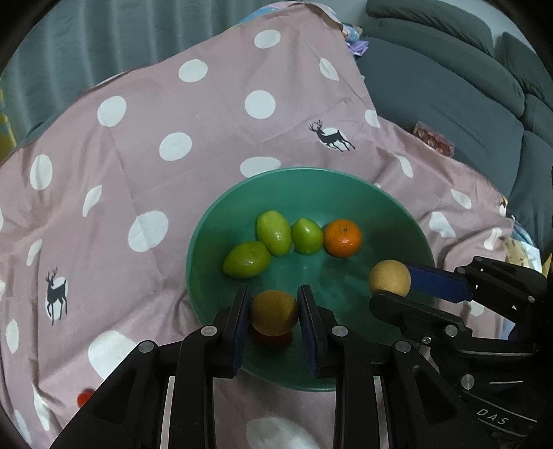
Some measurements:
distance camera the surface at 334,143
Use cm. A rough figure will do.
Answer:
Roughly 41 centimetres.
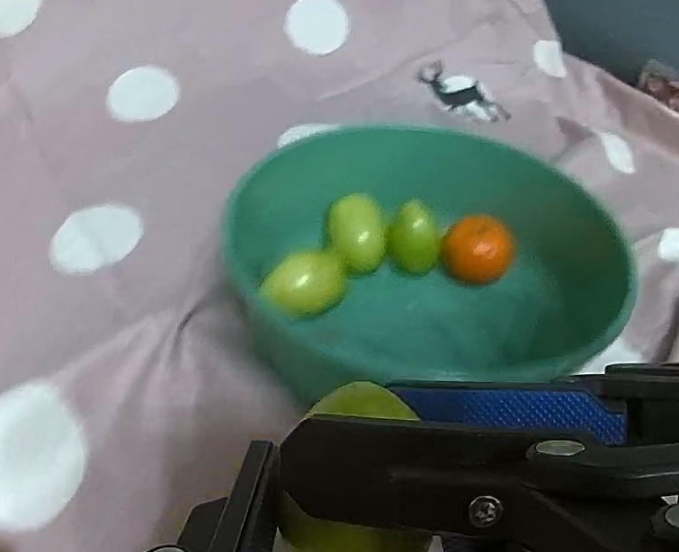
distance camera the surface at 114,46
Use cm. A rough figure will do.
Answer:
Roughly 49 centimetres.
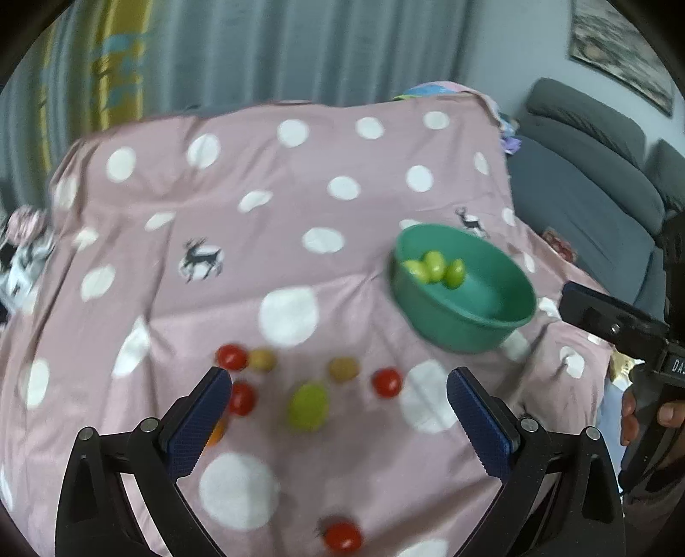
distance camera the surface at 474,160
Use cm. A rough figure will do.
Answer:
Roughly 57 centimetres.
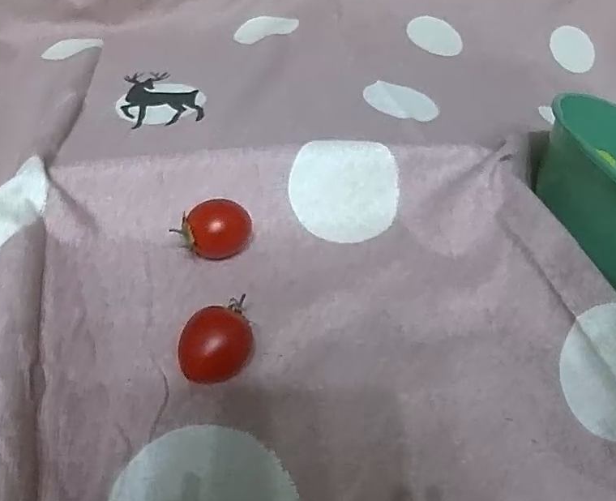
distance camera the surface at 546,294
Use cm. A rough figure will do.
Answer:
Roughly 24 centimetres.
